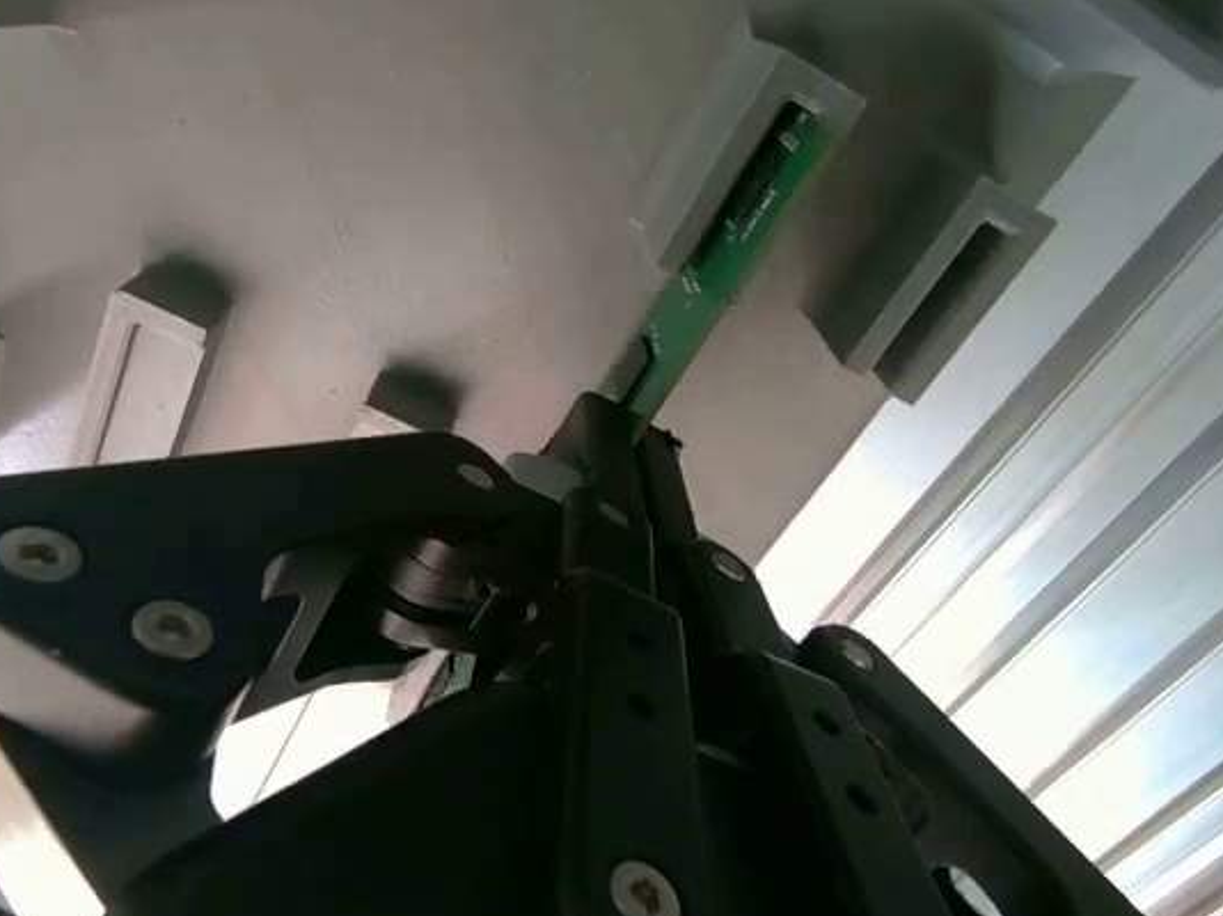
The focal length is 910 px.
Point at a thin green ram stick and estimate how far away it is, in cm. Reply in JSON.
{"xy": [699, 294], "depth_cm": 15.7}
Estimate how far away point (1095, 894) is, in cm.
9.5
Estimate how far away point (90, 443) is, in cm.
17.8
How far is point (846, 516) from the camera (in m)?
0.201
